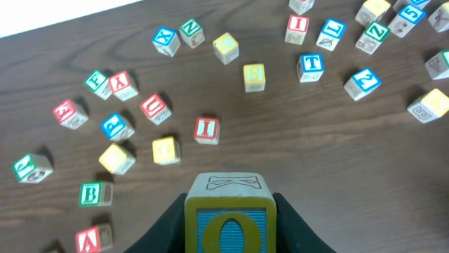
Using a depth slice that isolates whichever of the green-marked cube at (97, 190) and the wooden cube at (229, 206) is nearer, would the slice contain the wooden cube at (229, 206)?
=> yes
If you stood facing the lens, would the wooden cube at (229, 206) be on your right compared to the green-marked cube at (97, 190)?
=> no
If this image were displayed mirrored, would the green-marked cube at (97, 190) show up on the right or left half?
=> right
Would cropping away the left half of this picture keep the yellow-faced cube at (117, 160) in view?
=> no
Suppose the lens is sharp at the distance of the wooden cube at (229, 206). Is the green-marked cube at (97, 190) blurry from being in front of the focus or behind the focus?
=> behind the focus
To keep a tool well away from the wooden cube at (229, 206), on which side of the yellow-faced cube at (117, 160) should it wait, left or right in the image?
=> left
